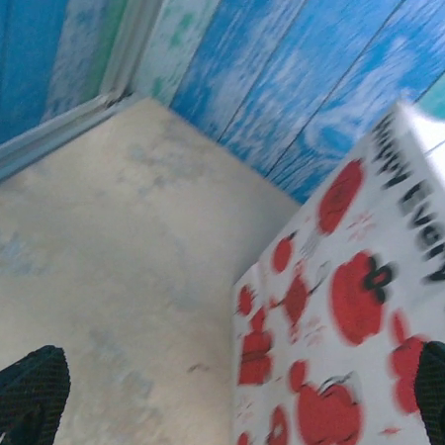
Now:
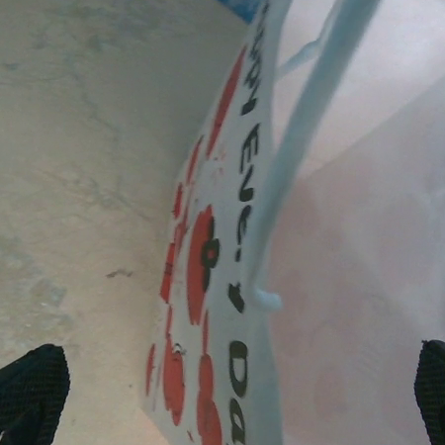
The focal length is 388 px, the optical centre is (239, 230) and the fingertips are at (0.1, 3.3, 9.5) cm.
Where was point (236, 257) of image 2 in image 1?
[426, 258]
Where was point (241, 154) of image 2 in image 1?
[400, 206]
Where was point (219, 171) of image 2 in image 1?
[364, 229]
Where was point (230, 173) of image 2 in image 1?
[388, 221]
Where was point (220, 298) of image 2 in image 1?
[414, 291]
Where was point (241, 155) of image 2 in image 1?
[400, 207]
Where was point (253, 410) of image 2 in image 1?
out of view
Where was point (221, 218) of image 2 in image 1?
[386, 250]
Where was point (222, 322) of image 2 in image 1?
[428, 298]
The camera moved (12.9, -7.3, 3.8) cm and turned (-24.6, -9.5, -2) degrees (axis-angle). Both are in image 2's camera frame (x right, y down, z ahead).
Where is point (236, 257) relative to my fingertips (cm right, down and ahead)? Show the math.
Same point in image 1: (426, 258)
Lens distortion: small
With the camera's turn undone = (426, 258) rotated by (24.6, 9.5, 2) degrees = (531, 88)
Disparity in x = 531 - 236 = 295 px
Pixels from centre = 531 - 239 = 292 px
Depth = (focal length * move right - pixels from centre * move ahead) / disparity = (388 * 12.9 - 292 * 3.8) / 295 = (5005.2 - 1109.6) / 295 = 3895.6 / 295 = 13.2 cm
Right of the camera = (x - centre x) * depth / focal length = (236 - 239) * 13.2 / 388 = -0.1 cm
Down from the camera = (y - centre y) * depth / focal length = (257 - 230) * 13.2 / 388 = 0.9 cm
From the fingertips = (right, down, depth) - fingertips = (-0.1, 0.9, 13.2) - (0.1, 3.3, 9.5) = (-0.2, -2.4, 3.7) cm
Would closing now pinch that exact spot? no
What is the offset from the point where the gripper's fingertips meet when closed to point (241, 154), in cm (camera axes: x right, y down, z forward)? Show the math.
Same point in image 1: (400, 206)
Lens distortion: small
With the camera's turn undone = (400, 206) rotated by (24.6, 9.5, 2) degrees = (516, 19)
Disparity in x = 516 - 241 = 275 px
Pixels from centre = 516 - 239 = 277 px
Depth = (focal length * move right - pixels from centre * move ahead) / disparity = (388 * 12.9 - 277 * 3.8) / 275 = (5005.2 - 1052.6) / 275 = 3952.6 / 275 = 14.4 cm
Right of the camera = (x - centre x) * depth / focal length = (241 - 239) * 14.4 / 388 = 0.1 cm
Down from the camera = (y - centre y) * depth / focal length = (154 - 230) * 14.4 / 388 = -2.8 cm
From the fingertips = (right, down, depth) - fingertips = (0.1, -2.8, 14.4) - (0.1, 3.3, 9.5) = (0.0, -6.1, 4.9) cm
Would closing now pinch that exact spot? no
